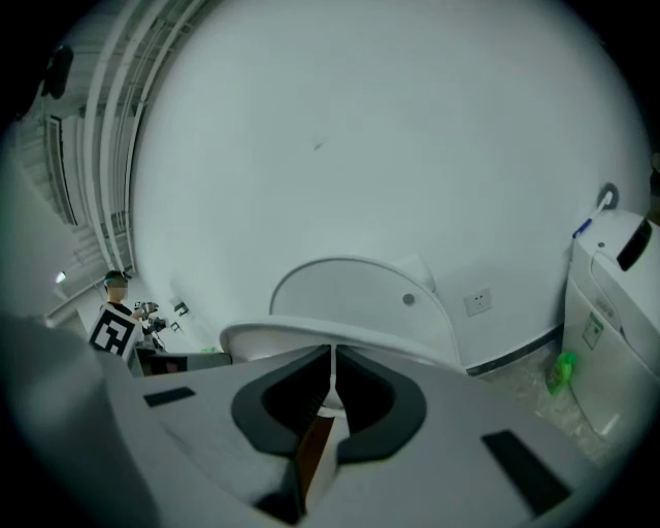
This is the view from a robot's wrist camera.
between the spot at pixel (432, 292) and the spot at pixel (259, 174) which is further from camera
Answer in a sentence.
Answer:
The spot at pixel (259, 174), it's more distant.
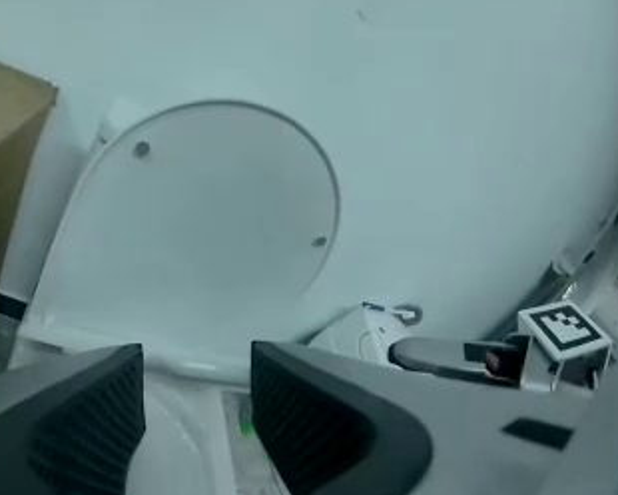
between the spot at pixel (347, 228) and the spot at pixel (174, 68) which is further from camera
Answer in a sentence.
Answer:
The spot at pixel (347, 228), it's more distant.
